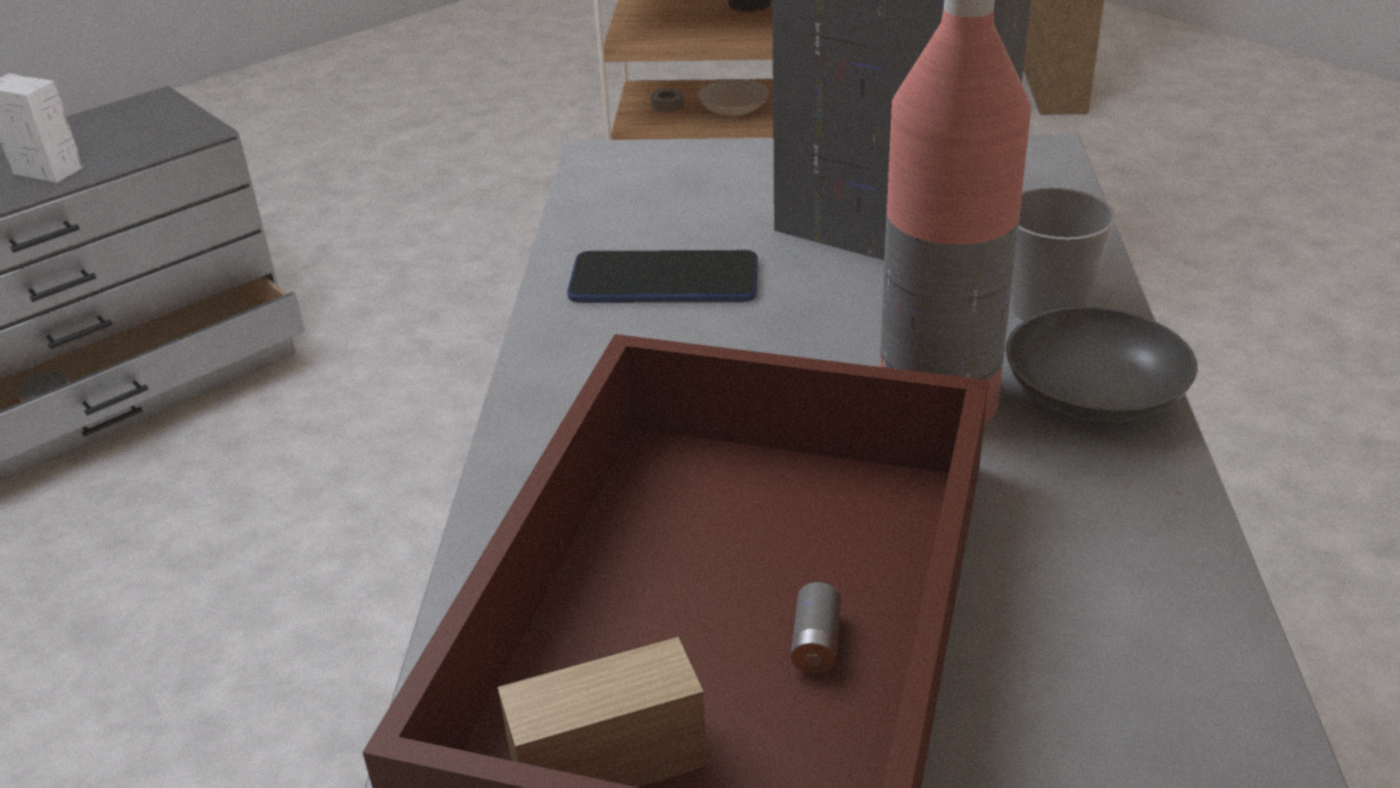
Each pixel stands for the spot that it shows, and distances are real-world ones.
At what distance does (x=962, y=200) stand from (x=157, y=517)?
5.877 ft

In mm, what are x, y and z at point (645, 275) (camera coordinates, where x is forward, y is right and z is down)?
(1142, -46, -101)

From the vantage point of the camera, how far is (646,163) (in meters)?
1.34

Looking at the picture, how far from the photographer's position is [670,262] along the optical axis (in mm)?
1158

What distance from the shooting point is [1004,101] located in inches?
32.58

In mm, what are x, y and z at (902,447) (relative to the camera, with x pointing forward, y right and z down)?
(918, 138, 37)

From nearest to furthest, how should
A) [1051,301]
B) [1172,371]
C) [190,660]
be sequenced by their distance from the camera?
[1172,371] < [1051,301] < [190,660]

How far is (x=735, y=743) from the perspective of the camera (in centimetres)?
73.8

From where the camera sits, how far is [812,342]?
1.06 m

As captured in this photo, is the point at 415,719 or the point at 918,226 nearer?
the point at 415,719

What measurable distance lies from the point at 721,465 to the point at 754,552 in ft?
0.30

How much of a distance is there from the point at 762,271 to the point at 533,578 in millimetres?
433

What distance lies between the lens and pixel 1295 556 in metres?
2.07

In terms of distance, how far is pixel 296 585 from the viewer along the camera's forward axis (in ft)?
6.89

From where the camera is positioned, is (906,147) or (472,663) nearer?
(472,663)

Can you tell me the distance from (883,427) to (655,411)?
0.16 m

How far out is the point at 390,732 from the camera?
0.66m
